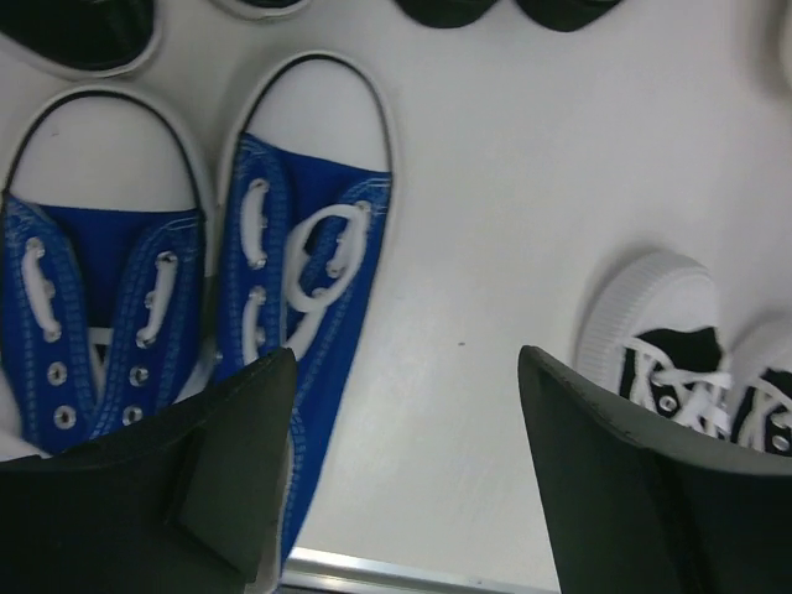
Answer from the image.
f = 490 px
the black-and-white sneaker at (x=760, y=399) distance from fingertips: 332 millimeters
